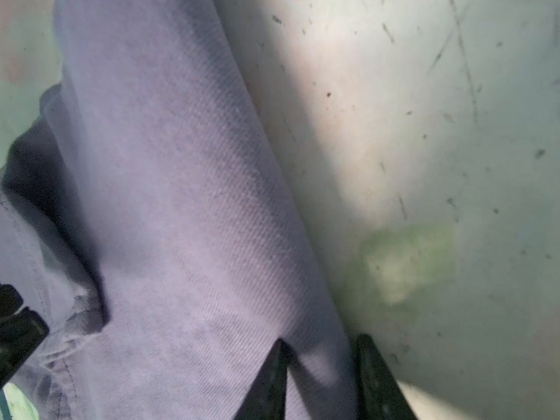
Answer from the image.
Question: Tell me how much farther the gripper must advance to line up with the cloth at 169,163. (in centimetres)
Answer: Still 2.3 cm.

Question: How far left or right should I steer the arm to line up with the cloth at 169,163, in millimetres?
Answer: My estimate is 53 mm to the left.

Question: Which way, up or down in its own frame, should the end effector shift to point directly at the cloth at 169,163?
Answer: Move the gripper up.

